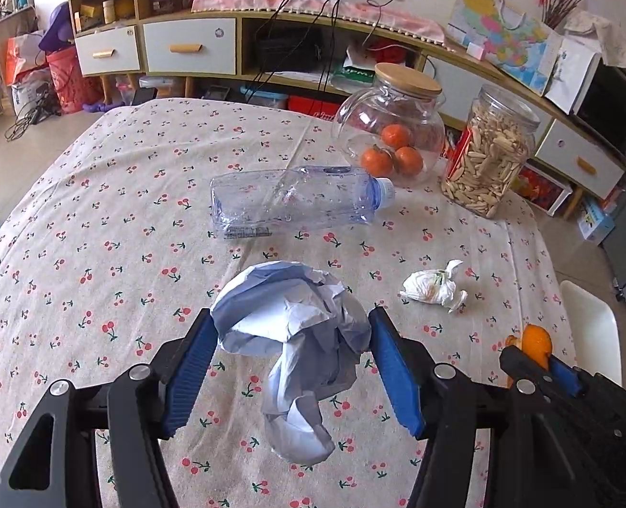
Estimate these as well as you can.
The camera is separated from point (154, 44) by seventy-two centimetres.
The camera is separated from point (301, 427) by nine centimetres.
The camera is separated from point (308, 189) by twenty-six centimetres.
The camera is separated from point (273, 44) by seventy-four centimetres.
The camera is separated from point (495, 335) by twenty-five centimetres.
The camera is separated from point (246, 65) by seventy-nine centimetres.
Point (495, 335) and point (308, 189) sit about twenty-four centimetres from each other.
